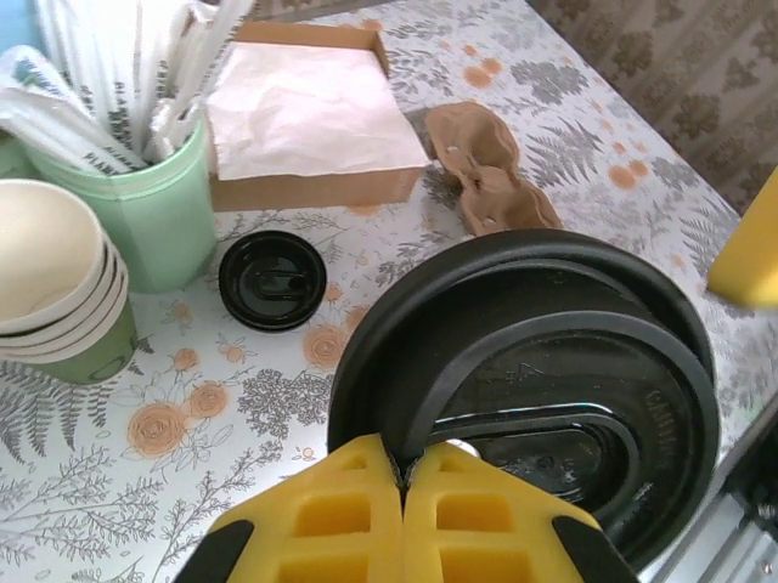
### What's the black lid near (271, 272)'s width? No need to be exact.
9 cm.

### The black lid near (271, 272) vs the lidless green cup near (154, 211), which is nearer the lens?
The lidless green cup.

